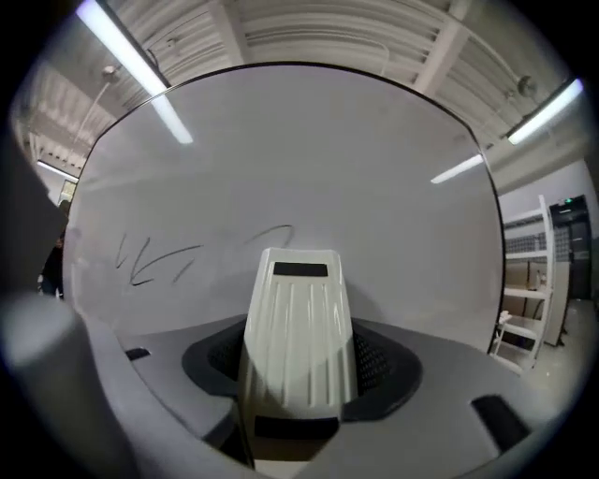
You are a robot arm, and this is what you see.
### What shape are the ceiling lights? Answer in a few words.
Long, straight strips

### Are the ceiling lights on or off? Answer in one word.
On

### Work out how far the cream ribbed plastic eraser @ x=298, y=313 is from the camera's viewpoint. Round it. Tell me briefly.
Roughly 0.08 m from the viewpoint.

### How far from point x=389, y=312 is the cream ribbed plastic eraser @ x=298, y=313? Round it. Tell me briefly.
Roughly 0.09 m in a straight line.

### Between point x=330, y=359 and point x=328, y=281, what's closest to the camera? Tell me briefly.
Closer: point x=330, y=359

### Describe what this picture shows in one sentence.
A fisheye view from a gripper shows a cream ribbed plastic object in front of a large whiteboard with a few dark pen strokes, with white shelving off to the right.

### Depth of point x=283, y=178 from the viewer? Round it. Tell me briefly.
Around 0.13 m.

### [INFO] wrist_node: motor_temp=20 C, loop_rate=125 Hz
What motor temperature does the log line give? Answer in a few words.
20 C

